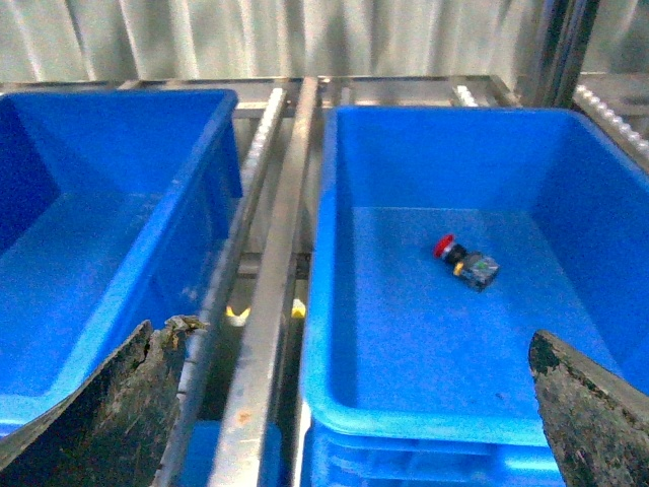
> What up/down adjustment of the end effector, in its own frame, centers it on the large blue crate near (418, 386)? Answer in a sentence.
In the tool frame, the vertical correction needed to align with the large blue crate near (418, 386) is 27.0 centimetres down.
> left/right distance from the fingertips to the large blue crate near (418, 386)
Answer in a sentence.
The lateral shift required before the jaws line up with the large blue crate near (418, 386) is 9.0 centimetres to the right.
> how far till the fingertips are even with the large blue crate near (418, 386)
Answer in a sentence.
In the pointing direction, the distance still to close between the jaws and the large blue crate near (418, 386) is 22.1 centimetres.
